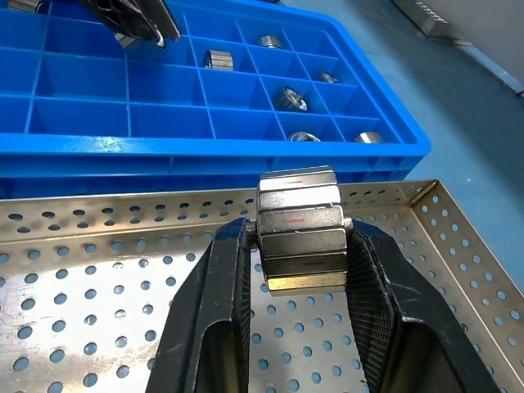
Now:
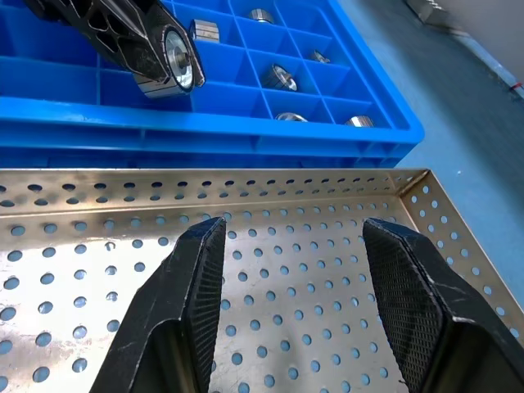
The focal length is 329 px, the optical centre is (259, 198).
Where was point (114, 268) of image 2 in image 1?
[148, 282]
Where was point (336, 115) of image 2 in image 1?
[345, 132]
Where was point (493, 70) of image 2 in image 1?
[498, 77]
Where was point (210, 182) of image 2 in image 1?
[232, 201]
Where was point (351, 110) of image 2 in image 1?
[360, 127]
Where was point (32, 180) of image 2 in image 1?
[76, 206]
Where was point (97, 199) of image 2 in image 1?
[131, 220]
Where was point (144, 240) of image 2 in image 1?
[173, 256]
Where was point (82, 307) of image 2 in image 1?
[122, 319]
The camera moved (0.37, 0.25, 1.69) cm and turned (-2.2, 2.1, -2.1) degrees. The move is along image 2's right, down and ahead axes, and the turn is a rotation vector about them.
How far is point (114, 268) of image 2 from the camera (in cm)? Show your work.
Match in image 1: (148, 282)
Lens distortion: small
Corrected for the turn = (148, 282) rotated by (2.2, -2.1, 2.1) degrees = (133, 265)
Parallax in x = 133 - 114 = 19 px
Pixels from centre = 133 - 259 = -126 px
Depth = (focal length × move right - pixels from centre × move ahead) / parallax = (329 × 0.37 - (-126) × 1.69) / 19 = (121.73 - (-212.94)) / 19 = 334.67 / 19 = 17.6 cm
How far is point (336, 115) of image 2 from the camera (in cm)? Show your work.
Match in image 1: (345, 132)
Lens distortion: small
Corrected for the turn = (345, 132) rotated by (2.2, -2.1, 2.1) degrees = (335, 122)
Parallax in y = 122 - 115 = 7 px, too small to triangulate
Estimated depth ≈ 29.0 cm
